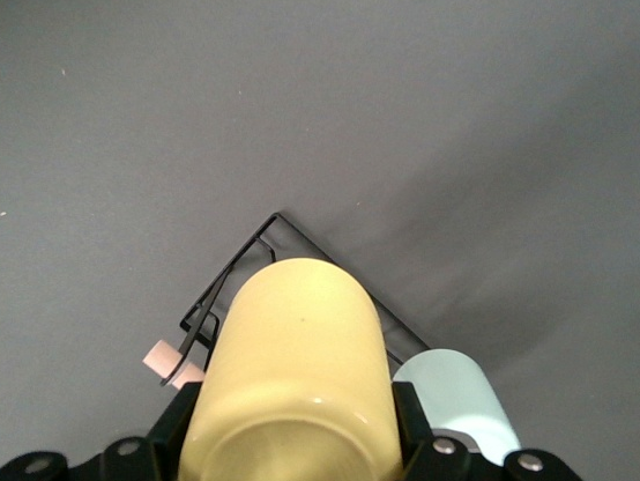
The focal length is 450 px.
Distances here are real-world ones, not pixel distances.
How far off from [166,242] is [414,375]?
0.225 metres

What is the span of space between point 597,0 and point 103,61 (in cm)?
38.8

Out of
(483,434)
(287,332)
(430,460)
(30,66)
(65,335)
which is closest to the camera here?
(430,460)

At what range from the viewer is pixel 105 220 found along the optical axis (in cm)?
36.8

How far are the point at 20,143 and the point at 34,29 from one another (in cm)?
8.7

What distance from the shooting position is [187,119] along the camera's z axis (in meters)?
0.355

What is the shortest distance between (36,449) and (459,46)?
1.690 ft

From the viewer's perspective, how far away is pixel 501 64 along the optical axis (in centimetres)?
35.9

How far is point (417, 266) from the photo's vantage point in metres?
0.391

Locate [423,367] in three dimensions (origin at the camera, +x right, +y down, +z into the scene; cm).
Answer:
(7.5, 9.2, 32.4)

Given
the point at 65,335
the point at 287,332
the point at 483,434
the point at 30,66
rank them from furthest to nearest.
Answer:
1. the point at 65,335
2. the point at 30,66
3. the point at 483,434
4. the point at 287,332

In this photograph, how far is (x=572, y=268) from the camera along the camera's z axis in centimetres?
39.8

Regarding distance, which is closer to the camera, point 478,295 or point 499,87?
point 499,87

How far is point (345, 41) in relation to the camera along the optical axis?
349mm

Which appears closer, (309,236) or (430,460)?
(430,460)

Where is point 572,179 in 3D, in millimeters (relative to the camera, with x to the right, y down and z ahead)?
(216, -52, 382)

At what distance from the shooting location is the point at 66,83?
0.345 meters

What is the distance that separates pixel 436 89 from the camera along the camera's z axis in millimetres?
360

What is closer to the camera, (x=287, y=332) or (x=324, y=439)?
(x=324, y=439)

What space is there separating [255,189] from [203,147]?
53 mm

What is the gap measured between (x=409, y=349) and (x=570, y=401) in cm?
17.2

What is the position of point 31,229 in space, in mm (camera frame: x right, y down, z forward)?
(-239, -9, 367)

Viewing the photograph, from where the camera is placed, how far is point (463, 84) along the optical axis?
360mm
